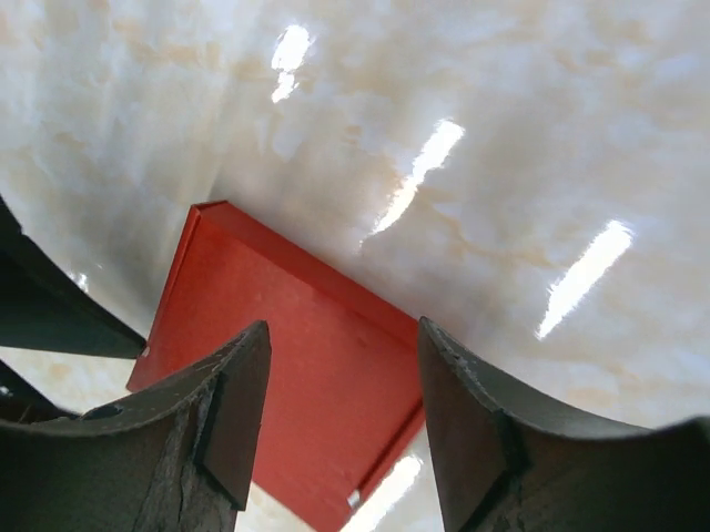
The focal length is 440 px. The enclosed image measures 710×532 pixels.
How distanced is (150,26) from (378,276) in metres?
0.153

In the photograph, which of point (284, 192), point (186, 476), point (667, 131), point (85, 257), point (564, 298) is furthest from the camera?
point (85, 257)

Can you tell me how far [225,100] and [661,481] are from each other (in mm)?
200

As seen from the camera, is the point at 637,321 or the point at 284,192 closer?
the point at 637,321

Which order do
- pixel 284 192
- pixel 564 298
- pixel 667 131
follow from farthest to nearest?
pixel 284 192 → pixel 564 298 → pixel 667 131

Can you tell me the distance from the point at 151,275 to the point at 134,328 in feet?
0.127

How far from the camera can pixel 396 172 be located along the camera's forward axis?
17.7 centimetres

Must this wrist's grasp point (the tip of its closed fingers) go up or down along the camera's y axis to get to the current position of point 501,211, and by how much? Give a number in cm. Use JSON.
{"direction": "up", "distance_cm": 4.3}

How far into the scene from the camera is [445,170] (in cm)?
17.0

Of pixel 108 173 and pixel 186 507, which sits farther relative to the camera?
pixel 108 173

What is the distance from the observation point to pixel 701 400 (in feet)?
0.535

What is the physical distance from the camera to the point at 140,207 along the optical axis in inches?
8.85

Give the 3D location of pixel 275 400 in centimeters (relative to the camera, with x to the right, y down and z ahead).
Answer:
(-3.5, 5.8, 19.2)

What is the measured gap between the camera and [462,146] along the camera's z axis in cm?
16.6

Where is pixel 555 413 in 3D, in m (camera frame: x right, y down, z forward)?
(0.034, 0.025, 0.074)

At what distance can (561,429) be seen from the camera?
6.3cm

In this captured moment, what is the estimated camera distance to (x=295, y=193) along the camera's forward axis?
0.194 metres

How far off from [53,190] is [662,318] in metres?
0.302

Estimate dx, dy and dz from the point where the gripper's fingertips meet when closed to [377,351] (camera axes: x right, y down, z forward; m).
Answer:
(0.013, 0.013, 0.025)

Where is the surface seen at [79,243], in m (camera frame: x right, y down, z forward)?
(-0.158, -0.015, 0.246)

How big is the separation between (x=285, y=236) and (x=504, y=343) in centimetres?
10.7

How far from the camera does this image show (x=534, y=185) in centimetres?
16.2

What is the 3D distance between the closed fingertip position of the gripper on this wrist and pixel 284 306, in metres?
0.040

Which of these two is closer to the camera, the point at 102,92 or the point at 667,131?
the point at 667,131

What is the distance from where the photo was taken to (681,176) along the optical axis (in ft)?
0.479

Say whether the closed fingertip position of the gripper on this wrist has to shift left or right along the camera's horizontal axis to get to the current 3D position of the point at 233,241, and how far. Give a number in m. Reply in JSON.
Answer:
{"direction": "left", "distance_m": 0.046}

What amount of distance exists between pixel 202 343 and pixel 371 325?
0.080 meters
